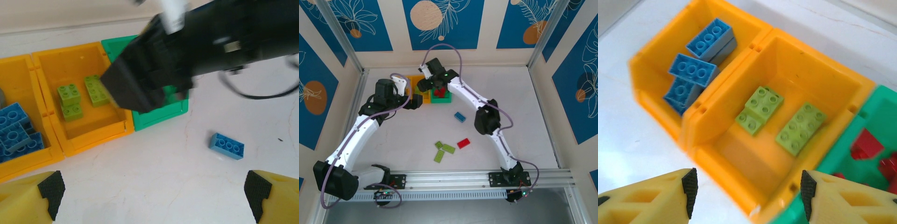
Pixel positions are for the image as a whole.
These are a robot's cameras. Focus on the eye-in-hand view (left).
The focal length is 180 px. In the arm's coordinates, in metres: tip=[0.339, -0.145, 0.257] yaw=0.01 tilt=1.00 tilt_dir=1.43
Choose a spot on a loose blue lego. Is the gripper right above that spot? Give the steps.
Loose blue lego: pixel (226, 145)
Where the gripper would land: (120, 206)
Offset right in the picture ≈ 0.201 m
Offset up in the picture ≈ 0.109 m
Picture right, in the arm's axes = (cos(yaw), sin(yaw)) = (cos(0.01), sin(0.01)) = (1.000, 0.010)
Picture up, in the arm's axes = (-sin(yaw), cos(yaw)) = (-0.010, 1.000)
Move = offset right · picture right + offset up · picture up = 0.201 · (1.000, 0.010) + 0.109 · (-0.010, 1.000) = (0.200, 0.111) m
New position = tip + move = (0.339, -0.145) + (0.200, 0.111) = (0.539, -0.034) m
Distance to move = √(0.200² + 0.111²) = 0.229 m
Lined up (within 0.02 m)? 0.229 ≥ 0.02, so no
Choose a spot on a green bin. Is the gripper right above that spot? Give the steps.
Green bin: pixel (159, 116)
Where the gripper would land: (120, 206)
Offset right in the picture ≈ 0.059 m
Offset up in the picture ≈ 0.150 m
Picture right, in the arm's axes = (cos(yaw), sin(yaw)) = (cos(0.01), sin(0.01)) = (1.000, 0.010)
Picture up, in the arm's axes = (-sin(yaw), cos(yaw)) = (-0.010, 1.000)
Move = offset right · picture right + offset up · picture up = 0.059 · (1.000, 0.010) + 0.150 · (-0.010, 1.000) = (0.057, 0.151) m
New position = tip + move = (0.339, -0.145) + (0.057, 0.151) = (0.396, 0.006) m
Distance to move = √(0.057² + 0.151²) = 0.161 m
Lined up (within 0.02 m)? 0.161 ≥ 0.02, so no
